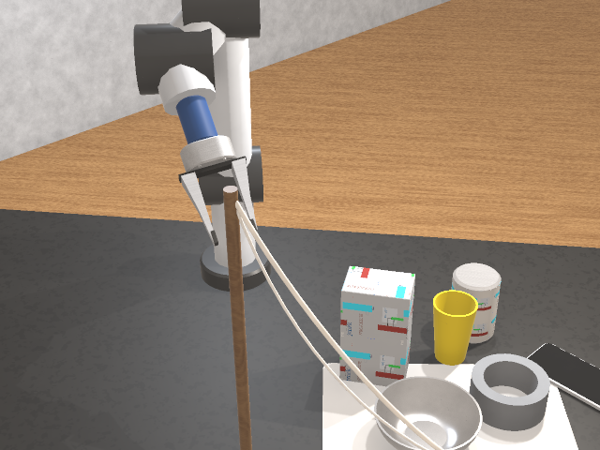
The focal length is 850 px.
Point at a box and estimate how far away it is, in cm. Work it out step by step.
Position in the image: (376, 324)
Edge pixels: (341, 324), (411, 329)
Size in pixels = sqrt((411 - 341)^2 + (329 - 324)^2) = 70 px
Actual size ≈ 10.1 cm
Depth = focal length * actual size / size in pixels = 850 * 10.1 / 70 = 122.6 cm
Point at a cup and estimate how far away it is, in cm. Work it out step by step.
Position in the image: (453, 326)
Edge pixels: (455, 291), (455, 365)
Size in pixels = 365 - 291 = 74 px
Actual size ≈ 11.3 cm
Depth = focal length * actual size / size in pixels = 850 * 11.3 / 74 = 129.8 cm
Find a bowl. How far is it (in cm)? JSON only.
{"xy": [429, 413], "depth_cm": 120.5}
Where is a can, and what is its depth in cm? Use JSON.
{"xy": [484, 293], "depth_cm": 129.5}
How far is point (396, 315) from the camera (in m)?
1.191
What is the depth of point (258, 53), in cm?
418.9
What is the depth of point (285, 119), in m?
3.704
